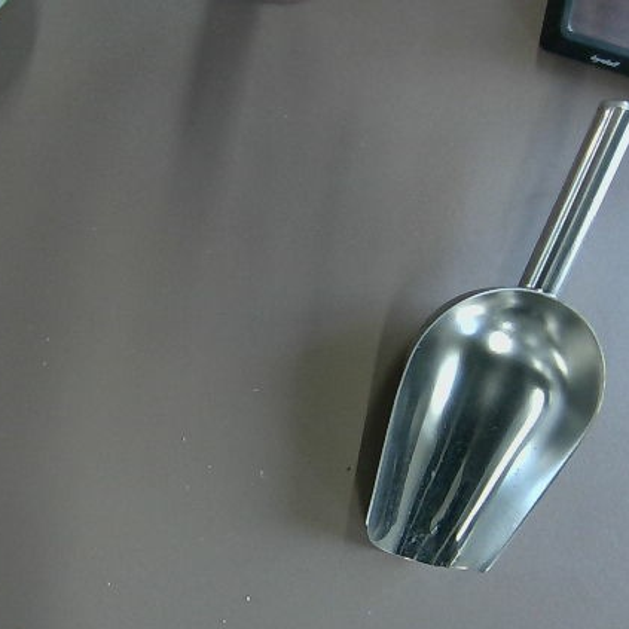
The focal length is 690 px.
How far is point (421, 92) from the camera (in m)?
0.36
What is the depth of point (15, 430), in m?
0.33
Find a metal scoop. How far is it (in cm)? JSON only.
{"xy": [504, 372], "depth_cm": 33.9}
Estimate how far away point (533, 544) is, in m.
0.37
